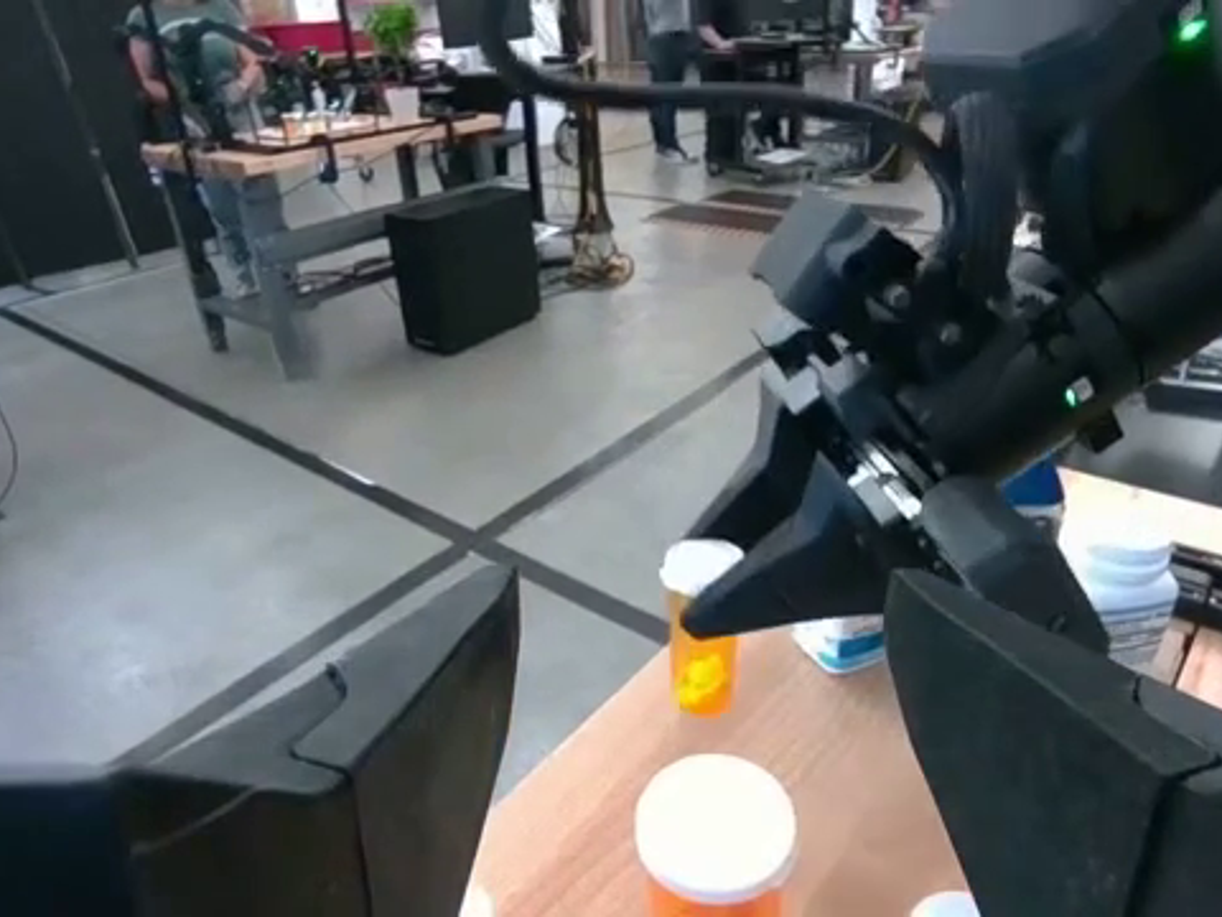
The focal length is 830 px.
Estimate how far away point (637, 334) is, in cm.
350.9
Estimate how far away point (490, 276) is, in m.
3.436
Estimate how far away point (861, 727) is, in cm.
34.0
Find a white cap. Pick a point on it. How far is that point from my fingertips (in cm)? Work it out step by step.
Where the fingertips would meet: pixel (720, 609), depth ≈ 11.0 cm
White cap: pixel (716, 816), depth ≈ 23.2 cm
Forward = object depth − fingertip depth = 23.2 − 11.0 = 12.2 cm
Right of the fingertips ≈ 1.0 cm
Down from the fingertips ≈ 8.0 cm
Total distance = √(forward² + right² + down²) = √(12.2² + 1.0² + 8.0²) = 14.6 cm
